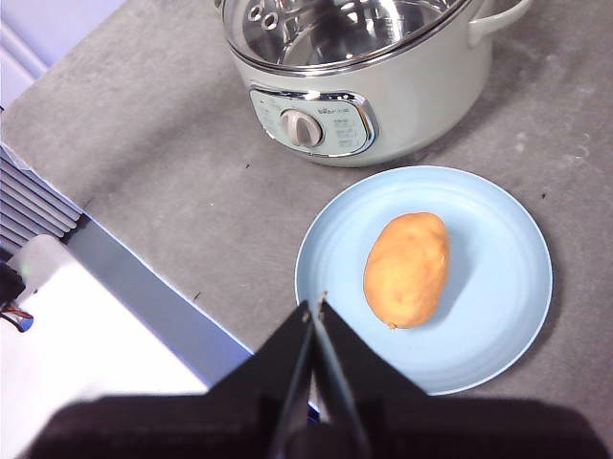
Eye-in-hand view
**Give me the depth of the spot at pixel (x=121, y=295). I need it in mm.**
Approximately 467 millimeters.

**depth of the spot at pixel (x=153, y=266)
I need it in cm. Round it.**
Close to 46 centimeters.

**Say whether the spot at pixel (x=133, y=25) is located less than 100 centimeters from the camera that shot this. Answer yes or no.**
Yes

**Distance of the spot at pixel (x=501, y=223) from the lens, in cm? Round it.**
That's 36 centimeters.

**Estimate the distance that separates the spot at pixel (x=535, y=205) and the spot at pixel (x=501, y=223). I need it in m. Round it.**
0.04 meters or so.

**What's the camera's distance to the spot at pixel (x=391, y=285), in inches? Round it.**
The camera is 12 inches from the spot at pixel (x=391, y=285).

